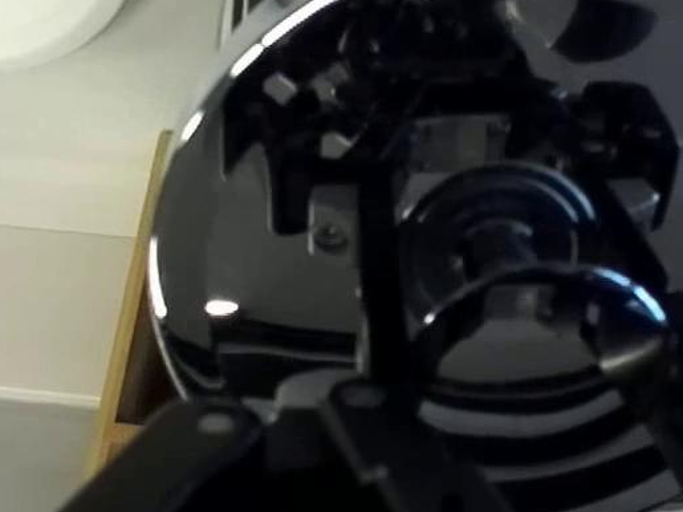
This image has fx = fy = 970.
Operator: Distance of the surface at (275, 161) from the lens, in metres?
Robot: That's 0.189 metres.
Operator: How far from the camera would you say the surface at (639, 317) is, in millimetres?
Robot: The camera is 160 millimetres from the surface at (639, 317).
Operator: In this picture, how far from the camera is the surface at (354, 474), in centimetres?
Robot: Close to 10.8 centimetres.
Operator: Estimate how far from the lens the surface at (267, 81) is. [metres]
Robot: The camera is 0.182 metres from the surface at (267, 81).
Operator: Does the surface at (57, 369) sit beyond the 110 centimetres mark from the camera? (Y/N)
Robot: N
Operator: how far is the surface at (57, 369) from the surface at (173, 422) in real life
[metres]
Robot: Around 0.479 metres.
